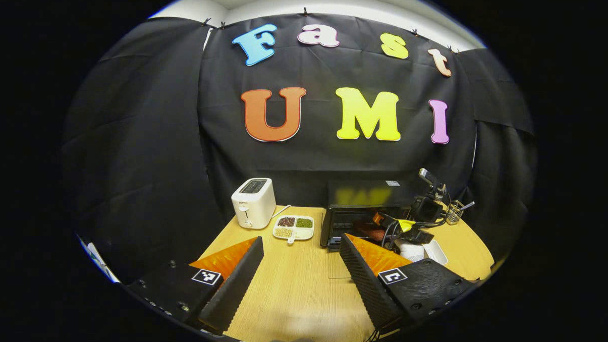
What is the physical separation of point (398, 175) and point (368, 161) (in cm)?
20.1

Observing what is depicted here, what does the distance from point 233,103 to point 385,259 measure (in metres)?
0.822

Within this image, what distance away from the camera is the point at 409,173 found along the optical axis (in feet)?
2.401

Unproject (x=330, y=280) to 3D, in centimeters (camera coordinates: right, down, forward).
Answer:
(7.2, 34.1, 34.0)

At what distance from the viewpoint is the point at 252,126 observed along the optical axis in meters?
0.705

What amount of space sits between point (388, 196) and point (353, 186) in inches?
5.26

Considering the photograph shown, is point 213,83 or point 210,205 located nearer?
point 213,83

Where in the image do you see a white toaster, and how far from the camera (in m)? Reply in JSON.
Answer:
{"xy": [253, 203], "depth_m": 0.515}

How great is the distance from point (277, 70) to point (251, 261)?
840 millimetres

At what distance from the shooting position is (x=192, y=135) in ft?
1.976

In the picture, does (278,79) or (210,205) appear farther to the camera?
(210,205)

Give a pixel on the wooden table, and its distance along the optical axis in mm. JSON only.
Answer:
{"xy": [295, 288], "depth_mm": 314}

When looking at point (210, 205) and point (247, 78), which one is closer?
point (247, 78)

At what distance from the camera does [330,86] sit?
659 mm

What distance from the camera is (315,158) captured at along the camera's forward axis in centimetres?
74.6

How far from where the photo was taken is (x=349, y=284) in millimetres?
320

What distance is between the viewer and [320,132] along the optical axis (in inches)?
28.41

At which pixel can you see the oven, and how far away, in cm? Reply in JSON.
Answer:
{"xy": [366, 200], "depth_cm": 43.2}

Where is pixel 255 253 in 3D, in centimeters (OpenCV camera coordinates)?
(-4.1, 7.9, 11.6)

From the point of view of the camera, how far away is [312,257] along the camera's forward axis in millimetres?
435
